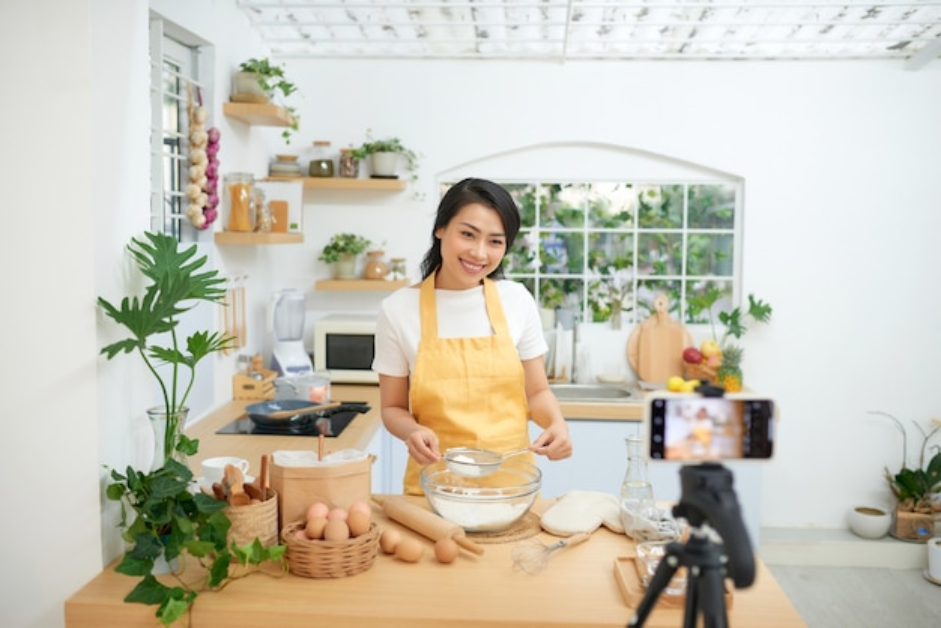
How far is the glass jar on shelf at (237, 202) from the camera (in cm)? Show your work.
Endpoints: (239, 172), (239, 232)
Physical size ≈ 24.1 cm
Apparent size = 232 - 172 = 60 px
Focal length ≈ 970 px
Distance = focal length · physical size / apparent size = 970 · 24.1 / 60 = 389.6 cm
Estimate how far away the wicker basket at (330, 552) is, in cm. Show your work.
Endpoints: (285, 550), (379, 550)
Physical size ≈ 18.5 cm
Apparent size = 379 - 285 = 94 px
Distance = focal length · physical size / apparent size = 970 · 18.5 / 94 = 190.9 cm
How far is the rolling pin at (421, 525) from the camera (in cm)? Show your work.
Endpoints: (372, 495), (483, 553)
Physical size ≈ 27.2 cm
Apparent size = √((483 - 372)² + (553 - 495)²) = 125 px
Distance = focal length · physical size / apparent size = 970 · 27.2 / 125 = 211.1 cm
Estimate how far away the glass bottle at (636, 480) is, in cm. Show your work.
Endpoints: (633, 435), (633, 538)
Physical size ≈ 22.3 cm
Apparent size = 538 - 435 = 103 px
Distance = focal length · physical size / apparent size = 970 · 22.3 / 103 = 210.0 cm
